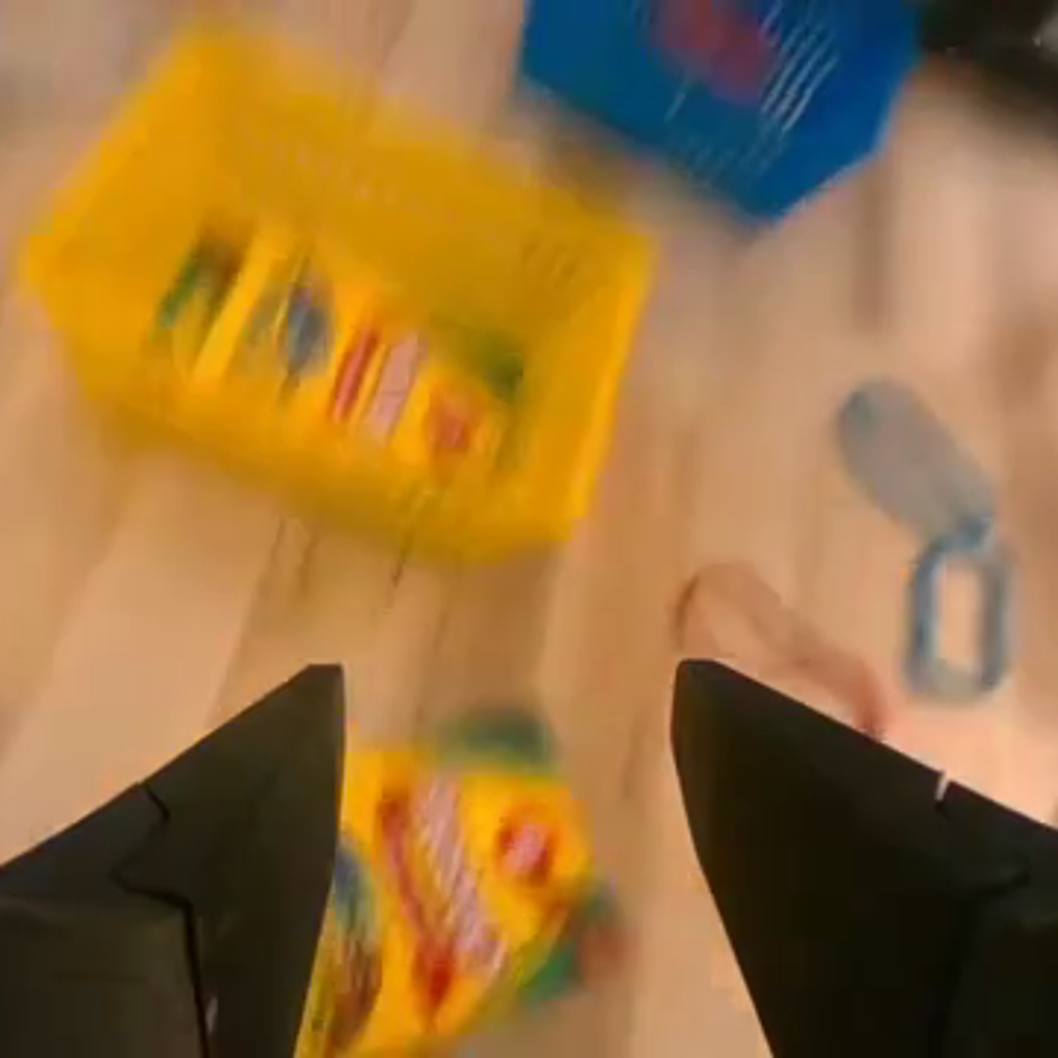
**Question:** The yellow bin at <257, 151>: which way does the blue bin at <818, 57> have to move to get there, right or left?
a) left
b) right
**Answer:** a

**Question:** Does the width of the yellow bin at <257, 151> exceed 110 mm?
a) No
b) Yes
**Answer:** b

